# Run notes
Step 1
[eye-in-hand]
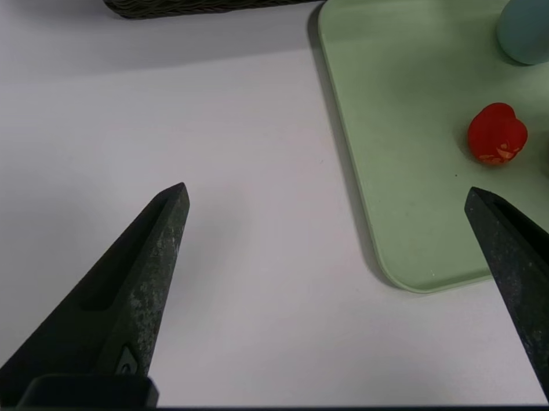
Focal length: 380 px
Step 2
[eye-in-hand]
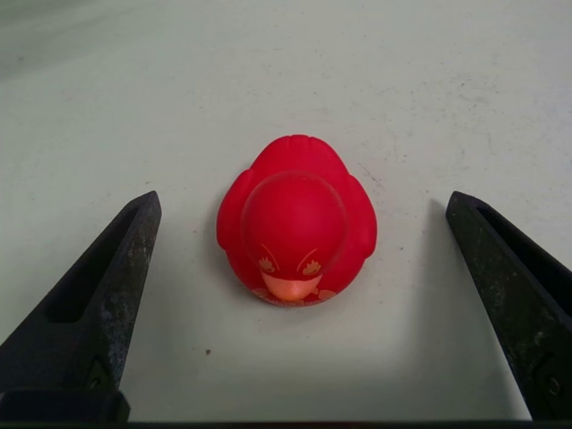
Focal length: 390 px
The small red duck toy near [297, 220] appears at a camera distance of 0.085 m.
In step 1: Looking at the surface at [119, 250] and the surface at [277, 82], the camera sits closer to the surface at [119, 250].
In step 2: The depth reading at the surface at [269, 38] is 0.172 m.
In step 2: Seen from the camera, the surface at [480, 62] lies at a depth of 0.161 m.
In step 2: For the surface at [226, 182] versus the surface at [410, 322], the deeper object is the surface at [226, 182].
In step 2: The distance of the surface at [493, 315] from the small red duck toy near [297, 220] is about 0.057 m.
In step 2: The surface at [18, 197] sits 0.139 m from the camera.
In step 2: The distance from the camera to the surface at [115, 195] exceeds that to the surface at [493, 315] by 0.040 m.
